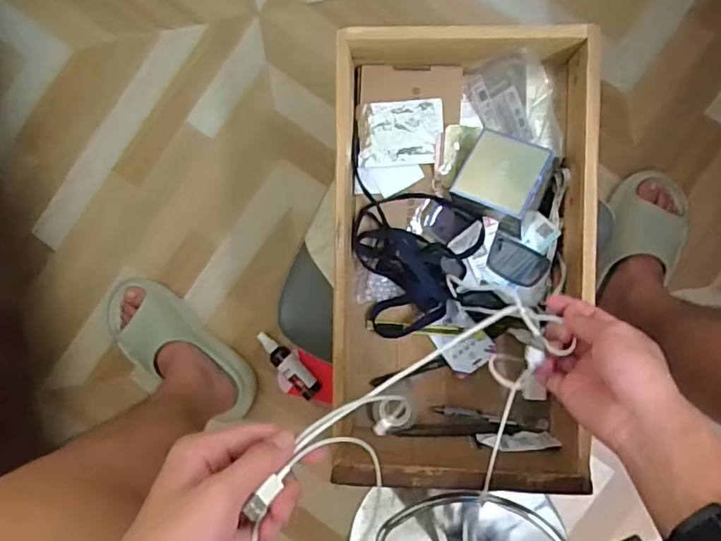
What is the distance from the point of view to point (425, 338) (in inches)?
26.21

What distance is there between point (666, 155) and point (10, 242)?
1158 mm

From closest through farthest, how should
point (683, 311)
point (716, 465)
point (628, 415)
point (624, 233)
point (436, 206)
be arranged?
point (716, 465), point (628, 415), point (436, 206), point (683, 311), point (624, 233)

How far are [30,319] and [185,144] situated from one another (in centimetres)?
40.6

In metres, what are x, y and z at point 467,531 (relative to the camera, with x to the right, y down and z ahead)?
(0.200, 0.489, 1.062)

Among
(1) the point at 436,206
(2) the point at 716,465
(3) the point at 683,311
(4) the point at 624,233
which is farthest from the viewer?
(4) the point at 624,233

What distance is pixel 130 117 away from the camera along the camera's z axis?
102.9 centimetres

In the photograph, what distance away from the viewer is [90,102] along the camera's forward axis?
105.2cm

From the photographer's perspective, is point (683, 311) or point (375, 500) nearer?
point (683, 311)

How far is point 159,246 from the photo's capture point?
1055 millimetres

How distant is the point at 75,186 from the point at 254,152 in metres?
0.34

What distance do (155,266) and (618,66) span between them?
0.91 metres

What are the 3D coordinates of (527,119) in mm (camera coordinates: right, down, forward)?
(174, -158, 593)

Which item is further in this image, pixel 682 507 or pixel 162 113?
pixel 162 113

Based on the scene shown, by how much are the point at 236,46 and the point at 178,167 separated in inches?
9.52

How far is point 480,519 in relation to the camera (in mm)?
1079

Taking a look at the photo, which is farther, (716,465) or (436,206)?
(436,206)

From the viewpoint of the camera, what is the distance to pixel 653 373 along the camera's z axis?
42.0cm

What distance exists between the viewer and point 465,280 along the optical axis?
2.027ft

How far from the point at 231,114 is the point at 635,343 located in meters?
0.82

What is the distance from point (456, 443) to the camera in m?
0.63

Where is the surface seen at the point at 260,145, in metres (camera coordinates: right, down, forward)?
(-0.184, -0.228, 1.039)

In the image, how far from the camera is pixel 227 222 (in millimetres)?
1059
